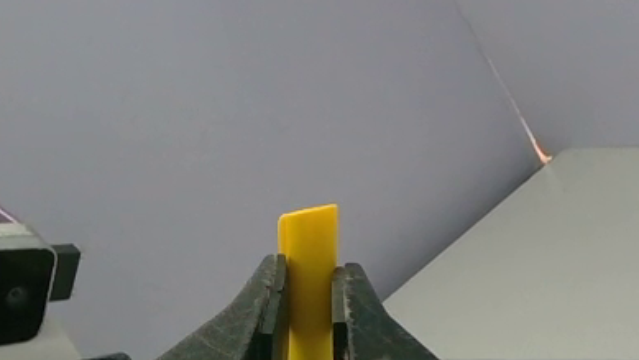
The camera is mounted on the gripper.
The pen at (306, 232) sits 1.1 cm from the gripper's fingertips.
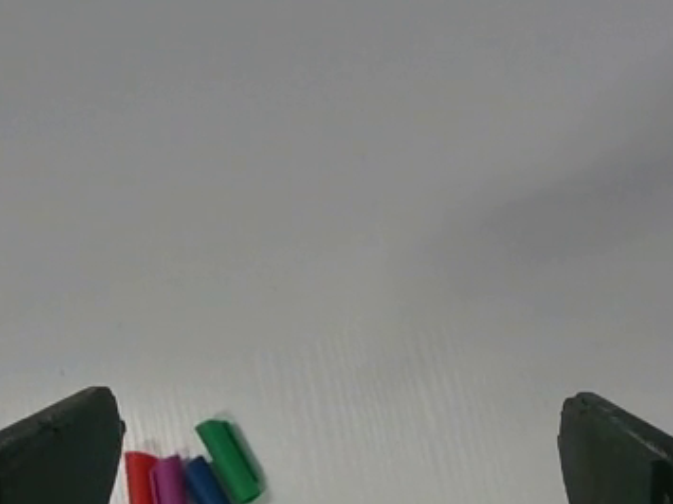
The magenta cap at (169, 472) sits 21.1 cm from the gripper's fingertips.
